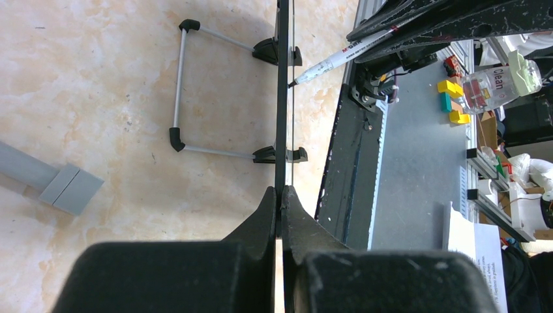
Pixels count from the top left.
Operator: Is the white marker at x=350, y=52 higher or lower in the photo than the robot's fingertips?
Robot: higher
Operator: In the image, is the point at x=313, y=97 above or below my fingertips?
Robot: above
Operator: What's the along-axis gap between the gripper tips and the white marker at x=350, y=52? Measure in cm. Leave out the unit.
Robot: 10.9
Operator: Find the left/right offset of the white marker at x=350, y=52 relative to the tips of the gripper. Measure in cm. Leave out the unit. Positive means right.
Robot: +5.0
